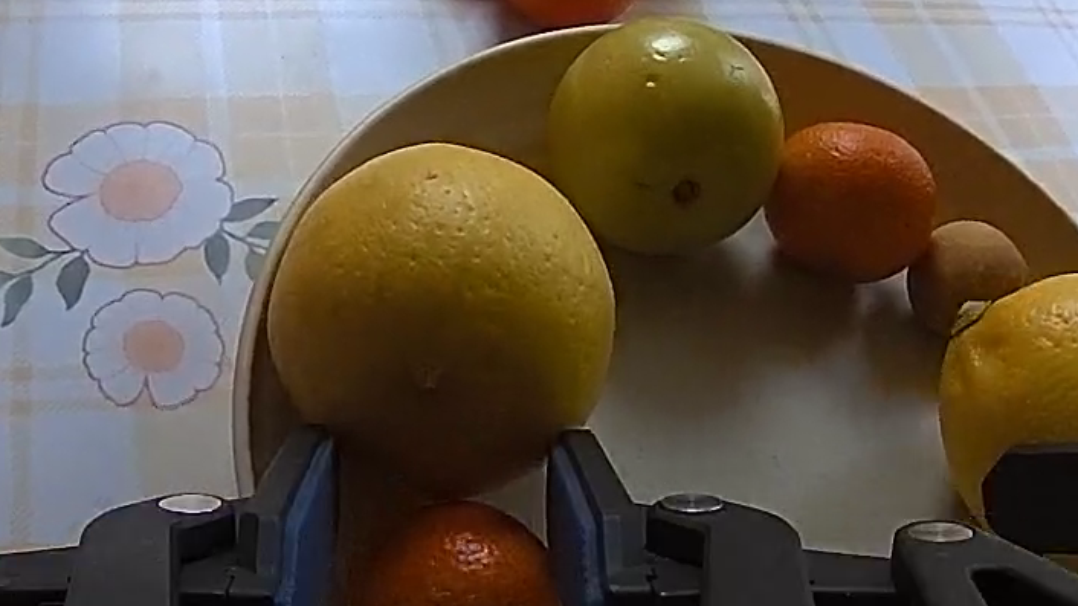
> Suppose the fingers open to 6 centimetres. Is the green-yellow fruit near [664, 119] too wide to slip between them?
no
> In the image, does the round cream plate near [758, 380] appear up or down from the green-yellow fruit near [664, 119]?
down
> To get the round cream plate near [758, 380] to the horizontal middle of the wrist-camera image, which way does it need to be moved sideways?
left
